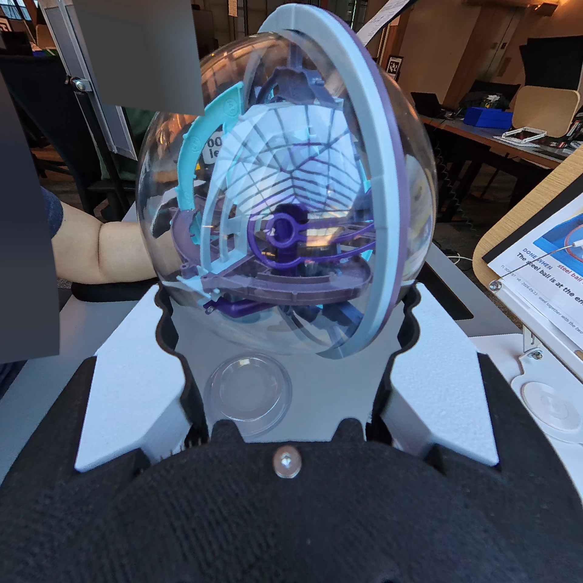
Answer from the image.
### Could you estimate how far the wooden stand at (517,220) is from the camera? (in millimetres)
295 millimetres

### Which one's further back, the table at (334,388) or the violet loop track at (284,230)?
the table

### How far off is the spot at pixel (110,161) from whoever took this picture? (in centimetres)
72.4 centimetres

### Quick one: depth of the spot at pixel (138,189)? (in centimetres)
11.3 centimetres

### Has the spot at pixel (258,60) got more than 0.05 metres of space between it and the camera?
yep

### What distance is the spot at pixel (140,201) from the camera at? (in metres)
0.112 metres

